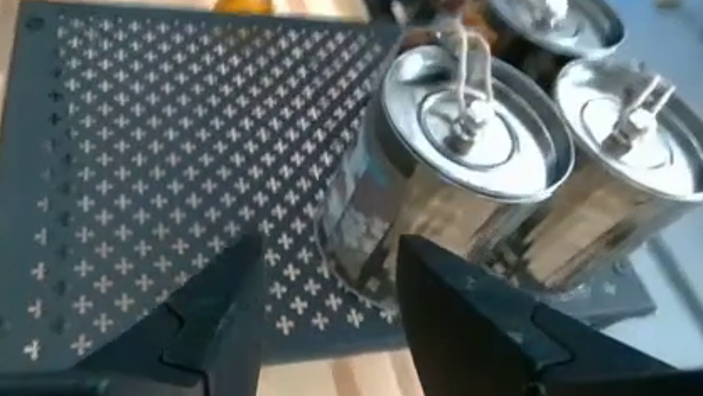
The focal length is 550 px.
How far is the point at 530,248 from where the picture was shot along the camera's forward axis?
26.3 centimetres

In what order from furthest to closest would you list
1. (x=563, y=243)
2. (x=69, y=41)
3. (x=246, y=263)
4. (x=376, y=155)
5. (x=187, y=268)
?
(x=69, y=41), (x=563, y=243), (x=187, y=268), (x=376, y=155), (x=246, y=263)

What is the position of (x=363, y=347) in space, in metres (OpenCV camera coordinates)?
(0.004, 0.064, 0.241)

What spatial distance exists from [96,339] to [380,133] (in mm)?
132

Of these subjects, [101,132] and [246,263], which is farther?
[101,132]

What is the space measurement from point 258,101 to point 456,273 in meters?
0.23

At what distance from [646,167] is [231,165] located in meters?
0.18

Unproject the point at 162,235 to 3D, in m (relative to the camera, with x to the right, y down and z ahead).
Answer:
(-0.083, 0.016, 0.234)

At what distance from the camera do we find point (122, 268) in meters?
0.22

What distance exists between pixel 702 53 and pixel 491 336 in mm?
3109

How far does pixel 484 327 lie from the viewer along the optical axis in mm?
73

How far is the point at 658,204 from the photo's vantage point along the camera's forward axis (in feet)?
0.72

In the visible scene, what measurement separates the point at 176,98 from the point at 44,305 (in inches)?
4.94

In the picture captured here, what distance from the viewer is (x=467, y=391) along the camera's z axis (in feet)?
0.26

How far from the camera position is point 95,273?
0.705 feet

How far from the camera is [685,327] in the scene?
1.65 metres

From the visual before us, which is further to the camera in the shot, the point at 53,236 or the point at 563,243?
the point at 563,243

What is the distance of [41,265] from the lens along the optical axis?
0.21m

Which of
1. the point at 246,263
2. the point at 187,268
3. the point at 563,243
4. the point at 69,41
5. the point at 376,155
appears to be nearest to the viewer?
the point at 246,263

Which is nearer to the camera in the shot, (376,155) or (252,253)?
(252,253)

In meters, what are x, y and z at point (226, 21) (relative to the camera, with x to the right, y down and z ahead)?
(-0.078, -0.111, 0.328)

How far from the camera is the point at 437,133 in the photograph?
0.19 meters

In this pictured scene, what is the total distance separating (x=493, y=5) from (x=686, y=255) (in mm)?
1867
